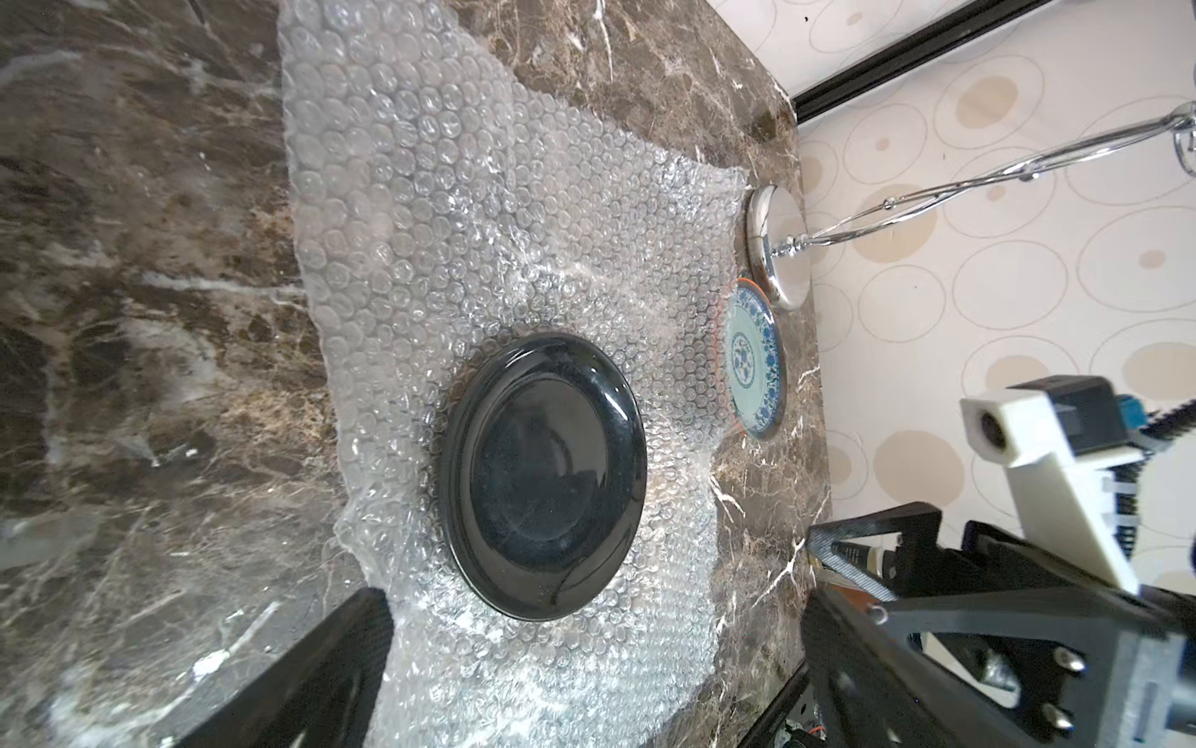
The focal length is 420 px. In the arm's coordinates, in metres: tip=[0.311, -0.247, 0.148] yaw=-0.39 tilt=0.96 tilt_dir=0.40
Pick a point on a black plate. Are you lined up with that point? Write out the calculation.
Black plate: pixel (545, 447)
Spot straight below the gripper: (381, 529)
Offset right in the picture ≈ 0.091 m
Offset up in the picture ≈ 0.033 m
Picture right, in the arm's axes = (cos(yaw), sin(yaw)) = (cos(-0.39), sin(-0.39)) = (0.925, -0.380)
Picture up, in the arm's axes = (-sin(yaw), cos(yaw)) = (0.380, 0.925)
Move = offset right × picture right + offset up × picture up = 0.091 × (0.925, -0.380) + 0.033 × (0.380, 0.925) = (0.097, -0.004) m
Goal = tip + move = (0.311, -0.247) + (0.097, -0.004) = (0.408, -0.251) m
Distance to move = √(0.097² + (-0.004)²) = 0.097 m
Lined up (within 0.02 m)? 0.097 ≥ 0.02, so no
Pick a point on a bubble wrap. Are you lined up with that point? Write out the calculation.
Bubble wrap: pixel (492, 219)
Spot straight below the gripper: (381, 529)
Offset right in the picture ≈ 0.048 m
Offset up in the picture ≈ 0.156 m
Picture right, in the arm's axes = (cos(yaw), sin(yaw)) = (cos(-0.39), sin(-0.39)) = (0.925, -0.380)
Picture up, in the arm's axes = (-sin(yaw), cos(yaw)) = (0.380, 0.925)
Move = offset right × picture right + offset up × picture up = 0.048 × (0.925, -0.380) + 0.156 × (0.380, 0.925) = (0.104, 0.126) m
Goal = tip + move = (0.311, -0.247) + (0.104, 0.126) = (0.415, -0.121) m
Distance to move = √(0.104² + 0.126²) = 0.163 m
Lined up (within 0.02 m)? 0.163 ≥ 0.02, so no
